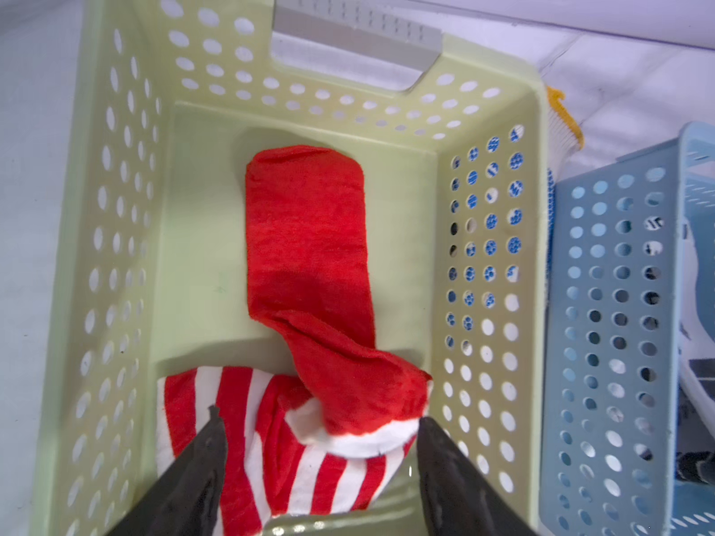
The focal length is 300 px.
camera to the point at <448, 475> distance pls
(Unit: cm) approximately 8.3 cm
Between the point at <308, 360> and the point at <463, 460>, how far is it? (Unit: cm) approximately 9.2 cm
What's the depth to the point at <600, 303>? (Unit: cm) approximately 23.5 cm
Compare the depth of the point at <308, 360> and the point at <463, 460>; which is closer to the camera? the point at <463, 460>
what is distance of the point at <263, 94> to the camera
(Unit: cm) approximately 16.9 cm
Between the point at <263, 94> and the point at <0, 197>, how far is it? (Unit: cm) approximately 15.4 cm
